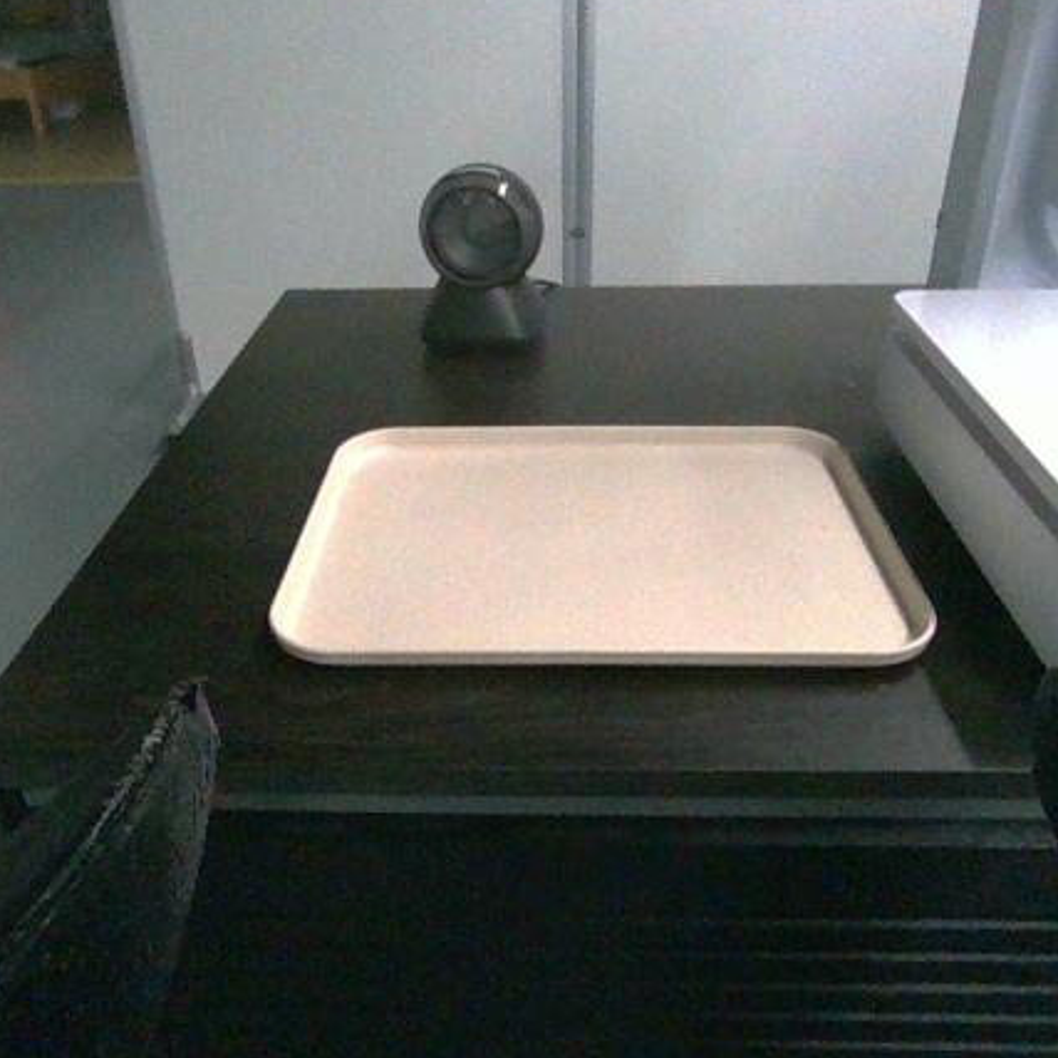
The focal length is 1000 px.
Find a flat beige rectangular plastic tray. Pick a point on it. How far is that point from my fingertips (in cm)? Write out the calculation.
Where the fingertips would meet: pixel (615, 733), depth: about 10.0 cm
Flat beige rectangular plastic tray: pixel (603, 546), depth: about 52.4 cm
Ahead = object depth - fingertip depth = 52.4 - 10.0 = 42.4 cm
Right of the fingertips: about 3.0 cm
Down from the fingertips: about -0.2 cm
Straight-line distance = sqrt(ahead^2 + right^2 + down^2) = sqrt(42.4^2 + 3.0^2 + (-0.2)^2) = 42.5 cm
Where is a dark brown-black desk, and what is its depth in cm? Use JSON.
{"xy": [531, 747], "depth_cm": 40.0}
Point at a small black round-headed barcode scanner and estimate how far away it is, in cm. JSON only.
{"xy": [484, 256], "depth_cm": 74.4}
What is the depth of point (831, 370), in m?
0.72
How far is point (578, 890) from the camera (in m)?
0.42
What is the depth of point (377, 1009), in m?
0.46
